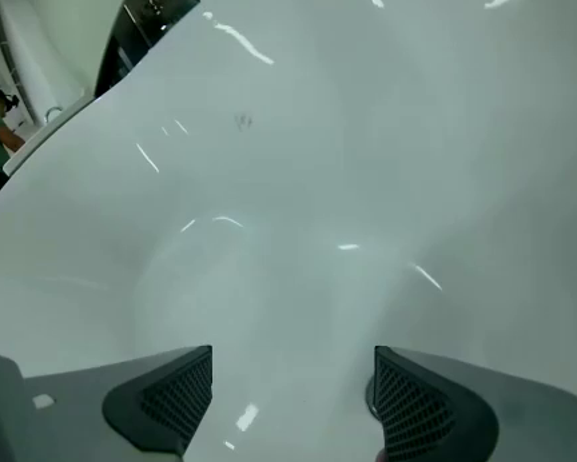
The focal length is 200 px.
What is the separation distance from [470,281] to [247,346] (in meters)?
0.35

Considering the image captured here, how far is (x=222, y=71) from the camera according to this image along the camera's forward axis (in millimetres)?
281

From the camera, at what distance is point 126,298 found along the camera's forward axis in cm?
54.0

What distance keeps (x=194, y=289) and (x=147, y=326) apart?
19.9 centimetres

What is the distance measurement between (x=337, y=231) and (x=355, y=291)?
0.11 metres

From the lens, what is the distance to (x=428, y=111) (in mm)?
167

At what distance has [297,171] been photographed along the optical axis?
33.5cm

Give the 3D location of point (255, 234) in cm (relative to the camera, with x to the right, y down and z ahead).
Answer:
(-7.2, 0.7, 44.3)

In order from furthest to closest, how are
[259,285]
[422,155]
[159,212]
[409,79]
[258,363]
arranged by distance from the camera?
[159,212], [259,285], [258,363], [422,155], [409,79]

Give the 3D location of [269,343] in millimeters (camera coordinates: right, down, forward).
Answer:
(-33, 186, 302)

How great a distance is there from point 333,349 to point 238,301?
204mm

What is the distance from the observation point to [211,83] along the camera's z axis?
1.007 ft

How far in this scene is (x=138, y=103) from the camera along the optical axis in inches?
17.04

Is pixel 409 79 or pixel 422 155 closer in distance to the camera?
pixel 409 79

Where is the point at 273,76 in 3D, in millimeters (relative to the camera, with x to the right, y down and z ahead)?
(-22, -214, 248)

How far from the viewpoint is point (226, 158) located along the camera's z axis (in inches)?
16.31

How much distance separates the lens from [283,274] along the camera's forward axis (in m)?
0.37

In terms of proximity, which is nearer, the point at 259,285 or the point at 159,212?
the point at 259,285

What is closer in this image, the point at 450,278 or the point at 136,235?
the point at 450,278

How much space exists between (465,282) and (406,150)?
173 mm

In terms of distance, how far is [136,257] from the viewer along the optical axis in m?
0.59

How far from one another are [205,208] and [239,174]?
0.617 ft

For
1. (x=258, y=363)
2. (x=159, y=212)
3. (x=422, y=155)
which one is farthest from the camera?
(x=159, y=212)
